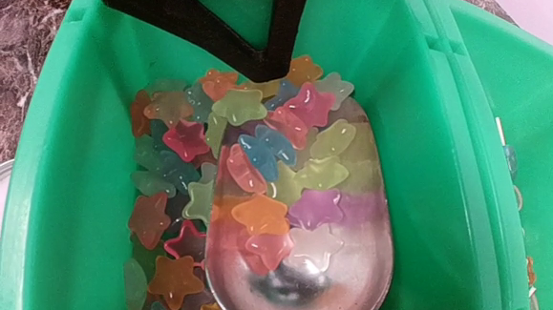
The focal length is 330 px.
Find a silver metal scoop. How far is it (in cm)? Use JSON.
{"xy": [302, 307], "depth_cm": 9.3}
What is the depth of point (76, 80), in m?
0.07
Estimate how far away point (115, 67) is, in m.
0.10
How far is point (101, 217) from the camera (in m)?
0.09
